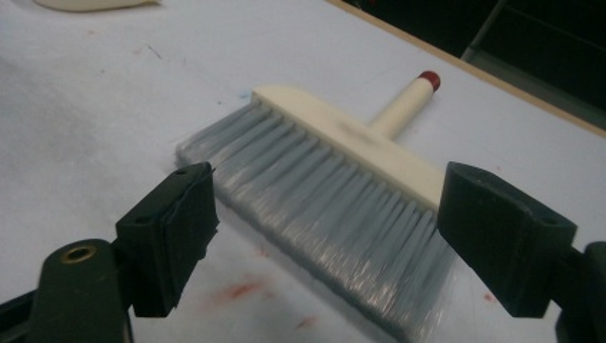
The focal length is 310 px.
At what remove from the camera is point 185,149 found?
0.556ft

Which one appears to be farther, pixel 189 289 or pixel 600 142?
pixel 600 142

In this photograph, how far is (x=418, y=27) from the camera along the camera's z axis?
164.0 centimetres

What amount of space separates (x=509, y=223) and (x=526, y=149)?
0.876 feet

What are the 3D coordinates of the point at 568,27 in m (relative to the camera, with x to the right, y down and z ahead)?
(1.035, -0.559, 1.204)

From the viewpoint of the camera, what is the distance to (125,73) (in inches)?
8.80

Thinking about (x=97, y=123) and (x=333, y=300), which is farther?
(x=97, y=123)

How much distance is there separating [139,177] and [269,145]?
73 mm

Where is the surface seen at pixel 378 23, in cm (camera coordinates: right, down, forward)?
(12.1, -23.7, 49.6)

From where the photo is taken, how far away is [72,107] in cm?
18.8

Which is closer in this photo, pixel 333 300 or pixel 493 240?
pixel 493 240

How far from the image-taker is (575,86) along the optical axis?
4.187 feet

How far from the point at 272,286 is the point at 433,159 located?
162mm

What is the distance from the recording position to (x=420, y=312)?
0.447 ft

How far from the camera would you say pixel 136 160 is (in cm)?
17.4

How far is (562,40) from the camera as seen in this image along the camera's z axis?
1.233m

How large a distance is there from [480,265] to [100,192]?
0.548 ft
